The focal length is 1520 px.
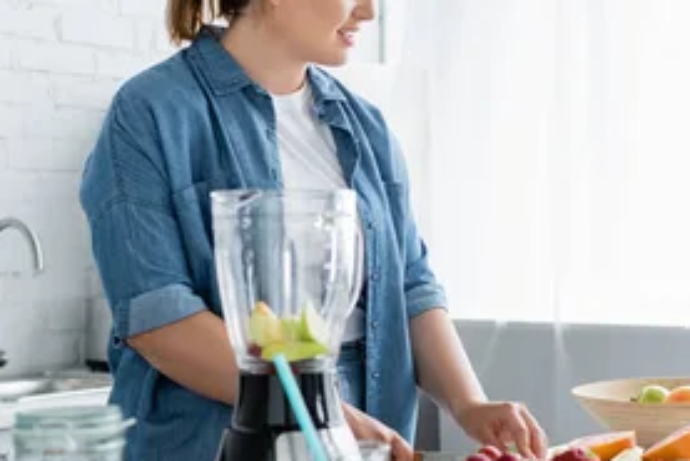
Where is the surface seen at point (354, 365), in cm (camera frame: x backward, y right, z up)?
(-222, 1, -20)

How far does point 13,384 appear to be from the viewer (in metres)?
3.69

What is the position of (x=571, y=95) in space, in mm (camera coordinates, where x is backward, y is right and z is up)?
(-4356, 651, 386)

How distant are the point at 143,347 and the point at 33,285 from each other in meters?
2.08

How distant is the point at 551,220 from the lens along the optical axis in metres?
4.35

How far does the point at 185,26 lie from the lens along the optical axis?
7.35ft

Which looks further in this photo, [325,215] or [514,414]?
[514,414]

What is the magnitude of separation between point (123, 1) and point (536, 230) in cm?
134

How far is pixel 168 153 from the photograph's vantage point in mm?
2050

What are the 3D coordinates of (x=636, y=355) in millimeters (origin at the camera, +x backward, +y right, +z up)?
(-4207, 813, -347)

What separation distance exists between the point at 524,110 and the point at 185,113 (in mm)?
2471

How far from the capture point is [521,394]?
446 centimetres

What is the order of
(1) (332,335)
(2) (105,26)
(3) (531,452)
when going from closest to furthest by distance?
1. (1) (332,335)
2. (3) (531,452)
3. (2) (105,26)

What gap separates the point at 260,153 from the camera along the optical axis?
7.09 ft

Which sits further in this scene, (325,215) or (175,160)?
(175,160)

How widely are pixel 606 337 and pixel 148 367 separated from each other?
2.39 meters

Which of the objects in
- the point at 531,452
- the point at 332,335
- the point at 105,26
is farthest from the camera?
the point at 105,26

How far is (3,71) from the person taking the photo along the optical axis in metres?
3.88

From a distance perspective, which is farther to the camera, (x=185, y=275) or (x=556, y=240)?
(x=556, y=240)

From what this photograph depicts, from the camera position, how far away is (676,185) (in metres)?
4.19

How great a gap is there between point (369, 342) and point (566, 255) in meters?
2.20

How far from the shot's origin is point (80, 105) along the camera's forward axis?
13.4 ft

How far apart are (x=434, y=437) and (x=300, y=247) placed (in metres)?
2.99
